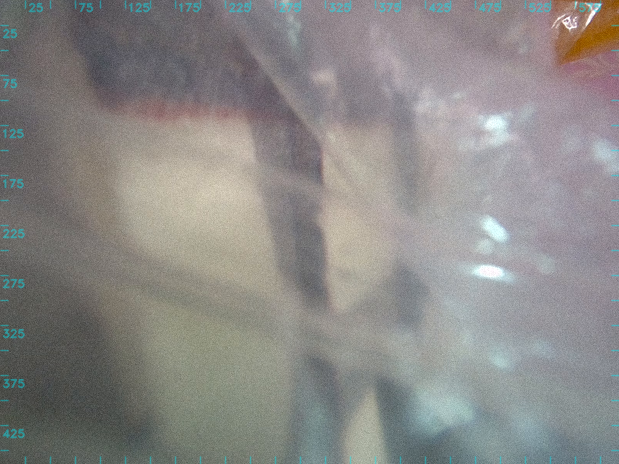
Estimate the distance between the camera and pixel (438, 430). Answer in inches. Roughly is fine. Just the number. 7
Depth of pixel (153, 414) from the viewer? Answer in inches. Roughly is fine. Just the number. 2
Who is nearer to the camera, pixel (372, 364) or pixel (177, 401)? pixel (177, 401)
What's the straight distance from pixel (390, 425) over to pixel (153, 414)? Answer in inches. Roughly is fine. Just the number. 3
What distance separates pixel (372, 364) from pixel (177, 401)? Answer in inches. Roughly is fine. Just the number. 3
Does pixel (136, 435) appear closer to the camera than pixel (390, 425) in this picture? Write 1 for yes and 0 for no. 1
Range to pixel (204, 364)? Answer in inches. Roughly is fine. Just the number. 3
